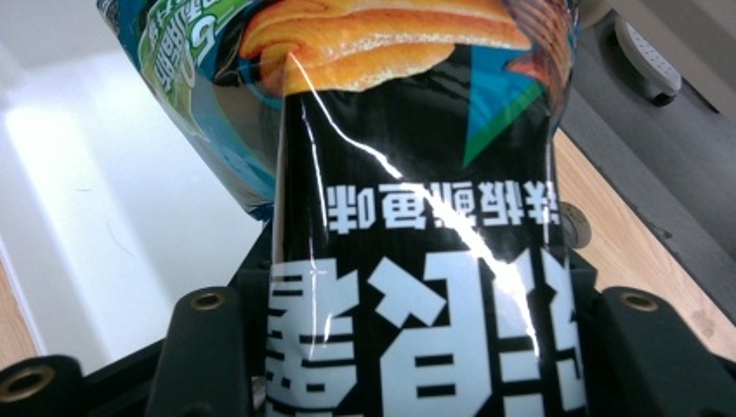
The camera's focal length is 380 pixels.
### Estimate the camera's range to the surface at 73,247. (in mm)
About 243 mm.

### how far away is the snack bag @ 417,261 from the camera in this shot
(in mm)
Somewhere near 62 mm.

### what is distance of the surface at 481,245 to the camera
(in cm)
Looks like 6 cm.

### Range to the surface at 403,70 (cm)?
It's 7 cm away.

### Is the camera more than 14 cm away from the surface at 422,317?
no

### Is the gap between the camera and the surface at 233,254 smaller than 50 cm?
yes

